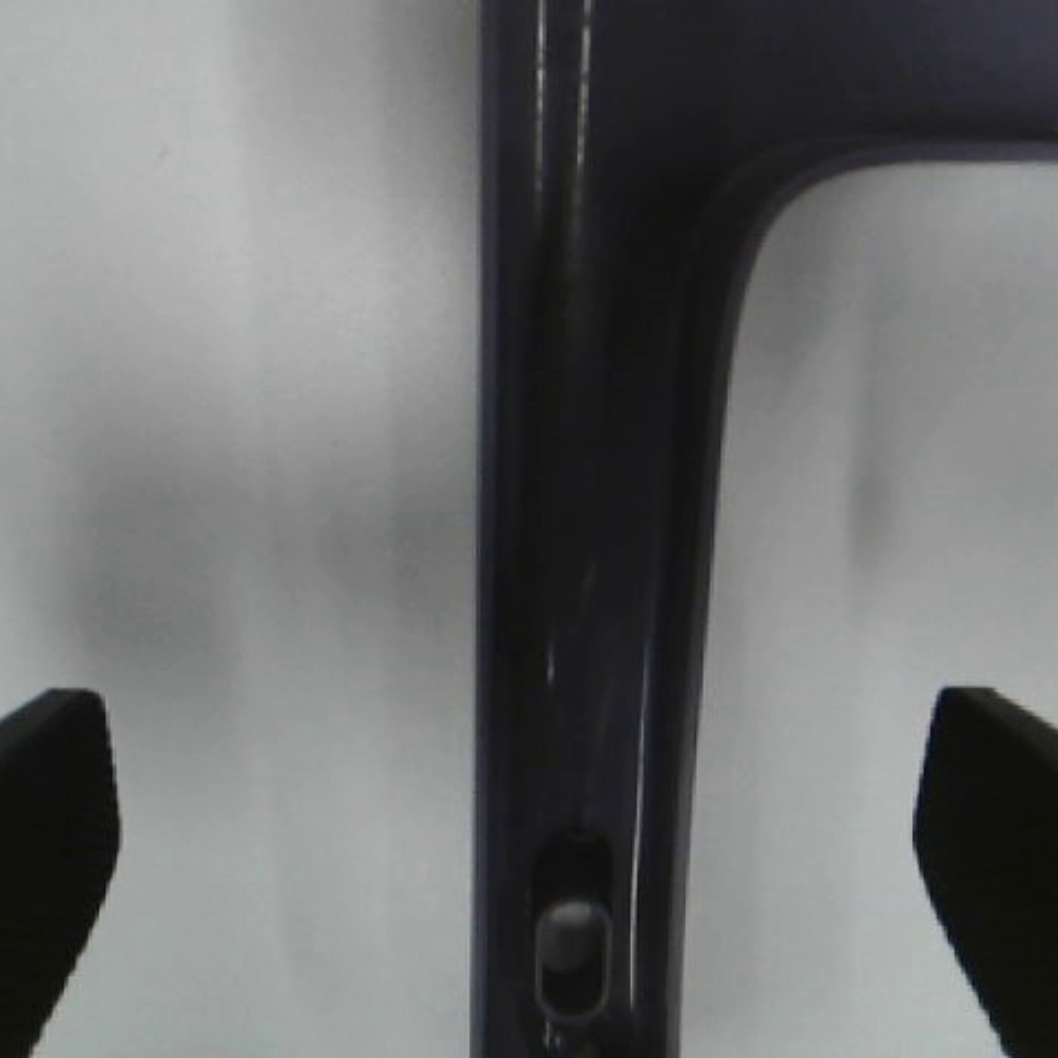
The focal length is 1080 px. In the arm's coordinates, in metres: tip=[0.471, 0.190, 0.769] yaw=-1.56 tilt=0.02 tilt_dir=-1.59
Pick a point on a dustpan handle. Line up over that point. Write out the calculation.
Dustpan handle: pixel (578, 554)
Spot straight below the gripper: (509, 596)
Gap right in the picture ≈ 0.010 m
Gap up in the picture ≈ 0.007 m
Picture right, in the arm's axes = (cos(yaw), sin(yaw)) = (cos(-1.56), sin(-1.56)) = (0.011, -1.000)
Picture up, in the arm's axes = (-sin(yaw), cos(yaw)) = (1.000, 0.011)
Move = gap right × picture right + gap up × picture up = 0.010 × (0.011, -1.000) + 0.007 × (1.000, 0.011) = (0.007, -0.010) m
Target = tip + move = (0.471, 0.190) + (0.007, -0.010) = (0.478, 0.180) m
Distance to move = √(0.007² + (-0.010)²) = 0.012 m
Lined up to begin with (within 0.02 m)? 0.012 < 0.02, so yes
